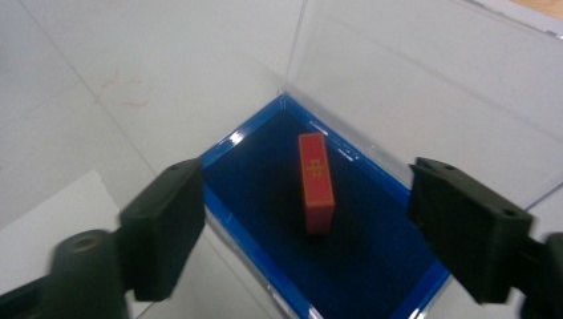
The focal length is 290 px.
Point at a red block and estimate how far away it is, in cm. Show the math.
Position in the image: (315, 181)
Edges: (301, 184), (330, 182)
Apparent size = √((330 − 301)² + (184 − 182)²) = 29 px
Real size ≈ 1.1 cm
Distance = focal length × real size ÷ apparent size = 290 × 1.1 ÷ 29 = 11.0 cm
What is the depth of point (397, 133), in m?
0.18
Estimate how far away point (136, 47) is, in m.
0.25
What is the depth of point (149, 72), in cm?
23.1
